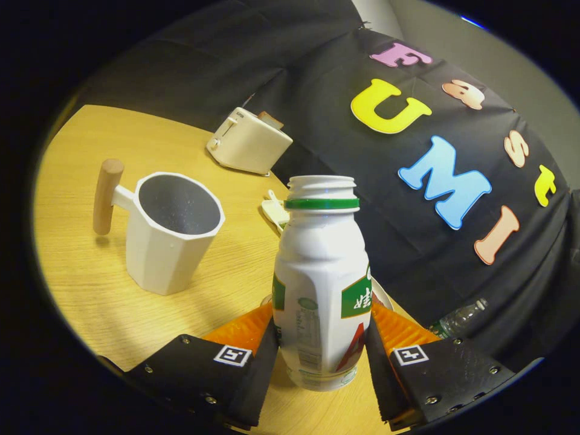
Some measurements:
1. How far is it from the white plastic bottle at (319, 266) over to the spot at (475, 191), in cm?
87.3 cm
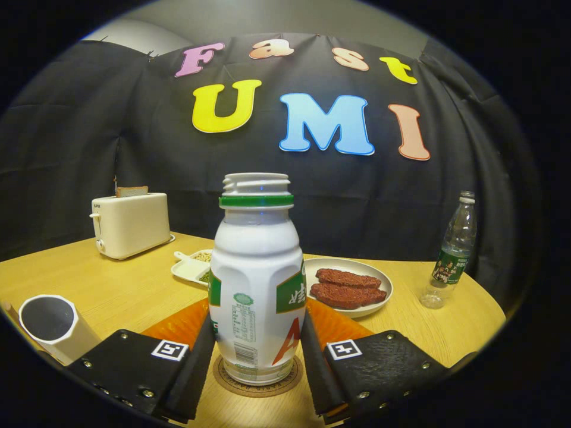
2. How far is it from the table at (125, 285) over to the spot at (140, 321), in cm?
13.7 cm
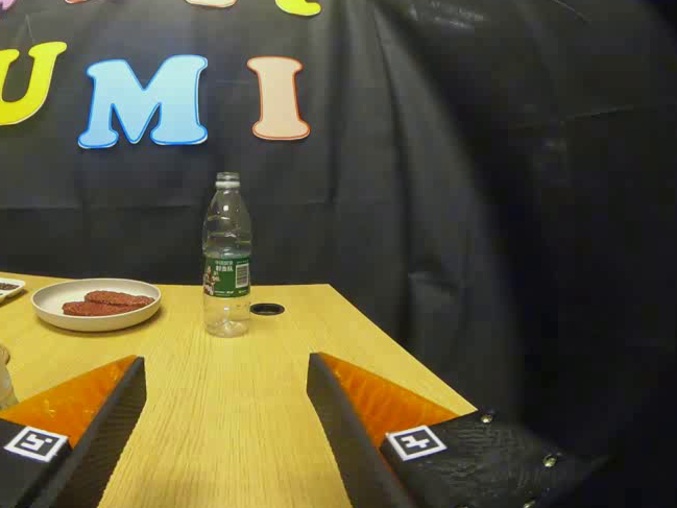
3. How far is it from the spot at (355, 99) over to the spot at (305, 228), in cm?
43.3 cm
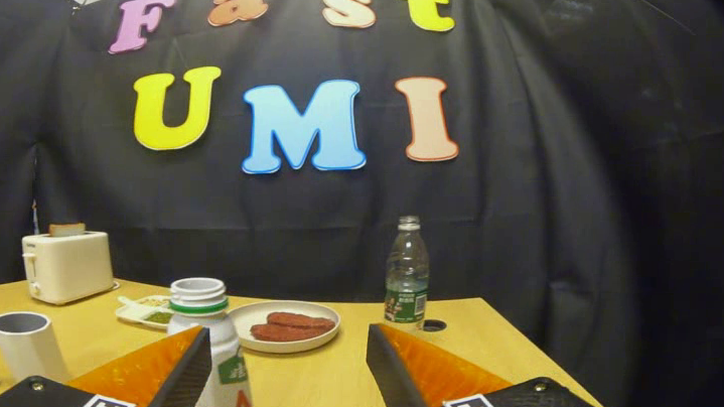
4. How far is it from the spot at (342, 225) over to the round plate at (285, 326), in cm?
44.1 cm
